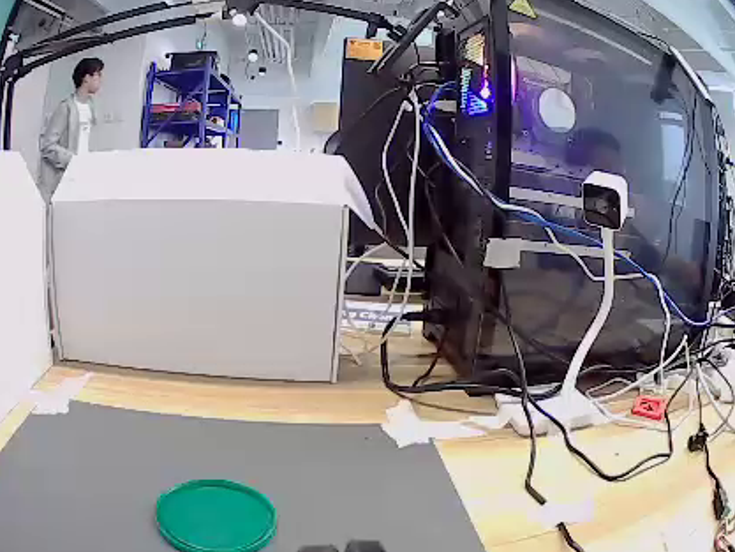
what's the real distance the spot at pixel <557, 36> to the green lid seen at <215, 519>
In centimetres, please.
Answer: 57.5
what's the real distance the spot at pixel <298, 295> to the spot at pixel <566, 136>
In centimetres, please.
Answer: 34.2
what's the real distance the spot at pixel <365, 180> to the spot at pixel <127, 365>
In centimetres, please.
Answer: 37.6
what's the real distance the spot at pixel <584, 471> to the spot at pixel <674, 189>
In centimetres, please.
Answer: 40.8
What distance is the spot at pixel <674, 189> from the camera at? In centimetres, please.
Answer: 52.5
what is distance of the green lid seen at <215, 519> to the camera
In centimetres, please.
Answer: 28.6
